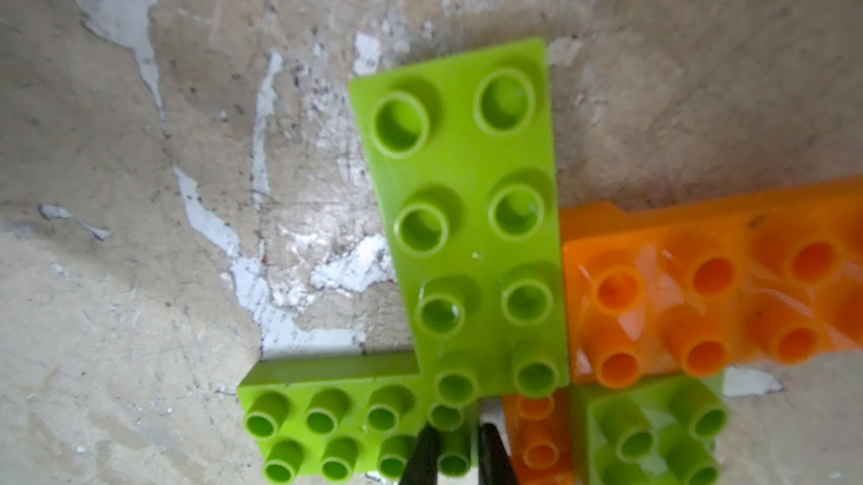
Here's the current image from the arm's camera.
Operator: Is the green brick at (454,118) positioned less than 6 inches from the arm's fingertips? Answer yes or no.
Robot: Yes
